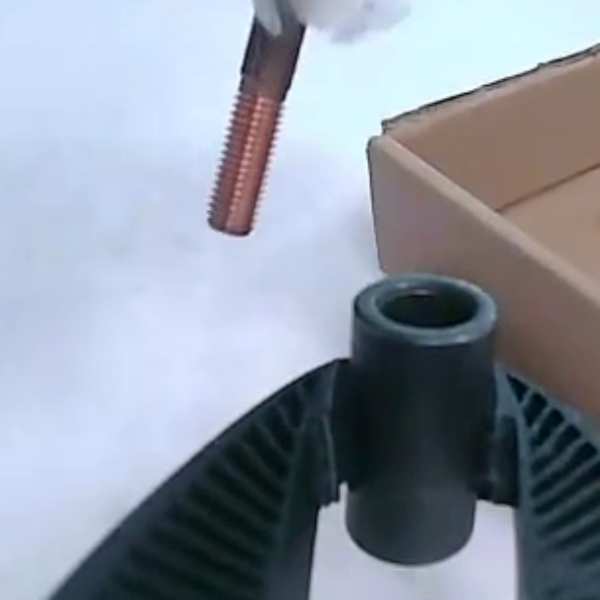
[request] Tell me if the dark sleeve is wider than 0.4 inches. (yes/no)
[reply] Yes.
[request] Quick question, how long is the dark sleeve in inches? Just the number.
[reply] 1.6
[request] Find the depth of the dark sleeve. In inches, please. Just the number.
[reply] 4.5
